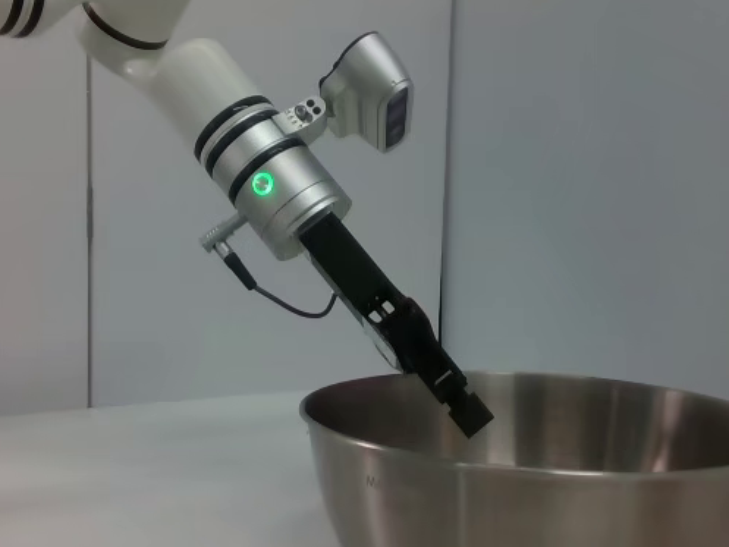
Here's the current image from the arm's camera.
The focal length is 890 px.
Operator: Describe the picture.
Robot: A white and silver robot arm with a black gripper and a glowing green ring light reaches down over a metal bowl on a white surface, with pale panels behind.
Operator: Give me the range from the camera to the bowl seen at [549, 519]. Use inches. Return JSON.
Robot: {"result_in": 12.4}
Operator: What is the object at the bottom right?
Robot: It is a shiny metal bowl.
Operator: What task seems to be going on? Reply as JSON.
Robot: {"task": "robot arm reaching its gripper into a metal bowl"}
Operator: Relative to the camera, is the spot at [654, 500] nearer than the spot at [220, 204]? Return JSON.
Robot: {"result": true}
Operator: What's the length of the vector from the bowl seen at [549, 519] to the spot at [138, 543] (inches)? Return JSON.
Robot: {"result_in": 10.2}
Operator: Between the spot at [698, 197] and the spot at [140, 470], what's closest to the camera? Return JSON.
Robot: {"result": "spot at [140, 470]"}
